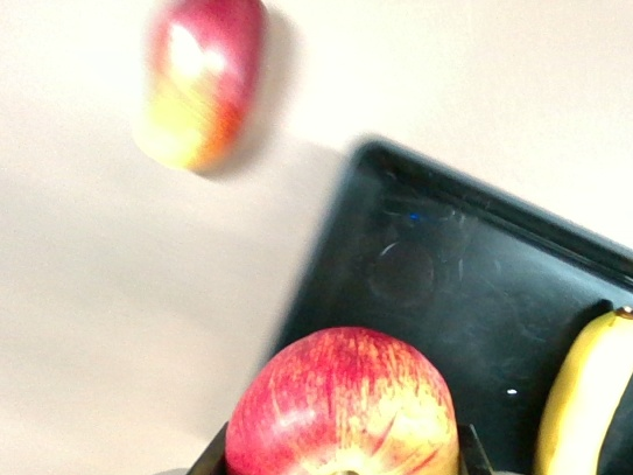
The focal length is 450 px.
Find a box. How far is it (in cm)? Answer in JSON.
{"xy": [490, 316], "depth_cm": 32.7}
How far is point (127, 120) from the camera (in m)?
0.329
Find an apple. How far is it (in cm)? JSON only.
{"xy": [340, 444], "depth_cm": 12.1}
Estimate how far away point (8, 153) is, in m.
0.344
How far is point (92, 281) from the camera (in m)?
0.357
